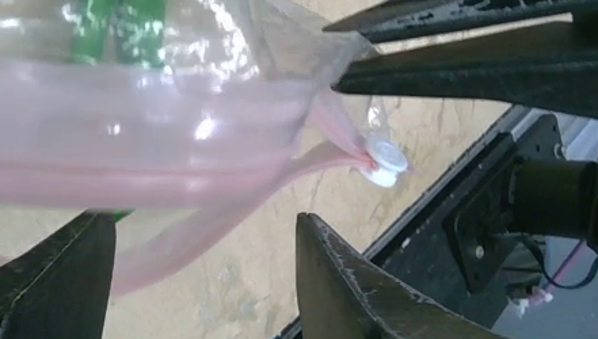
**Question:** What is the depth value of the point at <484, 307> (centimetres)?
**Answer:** It's 50 centimetres away.

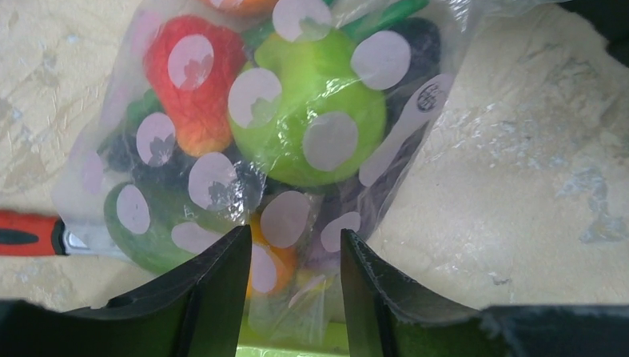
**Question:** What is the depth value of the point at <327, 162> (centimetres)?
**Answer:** It's 15 centimetres away.

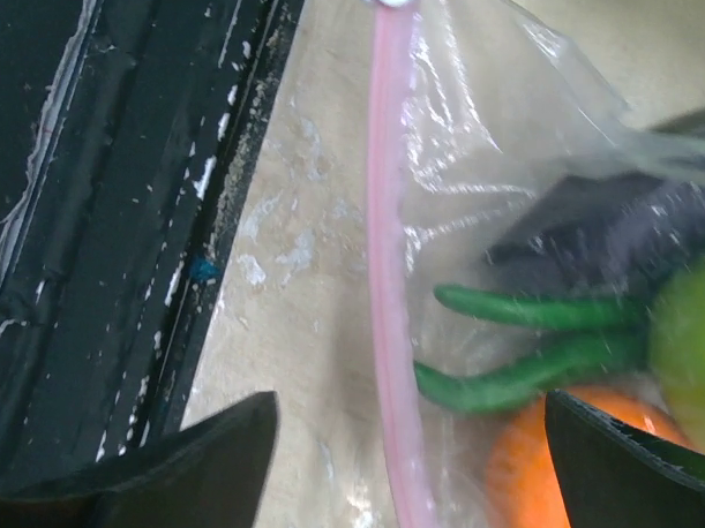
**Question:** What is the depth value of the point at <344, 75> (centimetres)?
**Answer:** It's 22 centimetres away.

